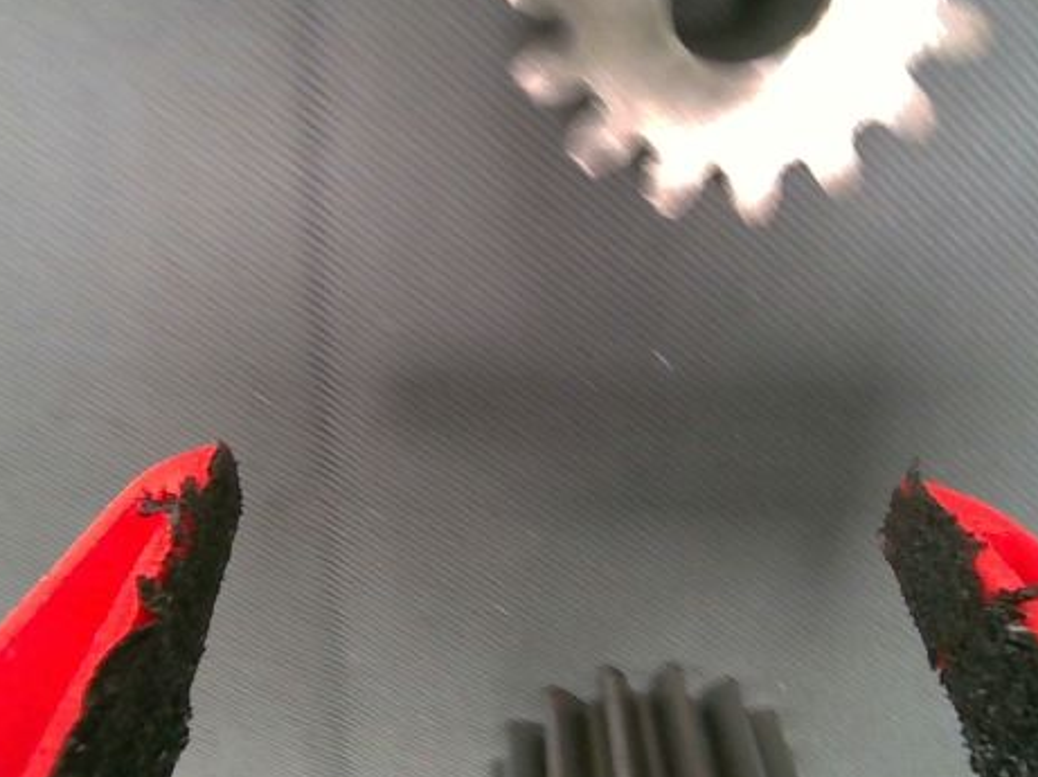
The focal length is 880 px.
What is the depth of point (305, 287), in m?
0.120
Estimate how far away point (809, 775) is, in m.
0.167
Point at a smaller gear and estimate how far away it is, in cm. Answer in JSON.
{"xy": [649, 739], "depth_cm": 14.6}
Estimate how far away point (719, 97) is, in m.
0.099
